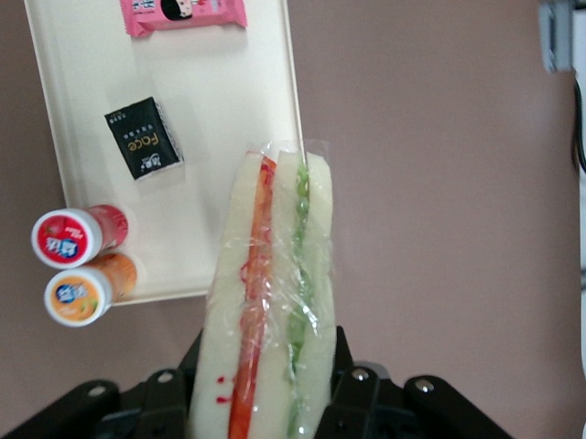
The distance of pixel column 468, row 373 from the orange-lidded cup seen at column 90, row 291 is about 44.6 cm.
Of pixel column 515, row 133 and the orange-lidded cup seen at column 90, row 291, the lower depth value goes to the orange-lidded cup seen at column 90, row 291.
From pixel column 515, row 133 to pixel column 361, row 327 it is 29.4 cm.
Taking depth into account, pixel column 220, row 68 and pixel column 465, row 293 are 39.0 cm apart.
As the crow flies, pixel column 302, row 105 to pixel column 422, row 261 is 23.1 cm.
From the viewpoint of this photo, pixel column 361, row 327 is 43.0 cm away.
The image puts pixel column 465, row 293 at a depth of 43.1 cm.
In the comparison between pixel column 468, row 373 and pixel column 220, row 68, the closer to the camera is pixel column 220, row 68.
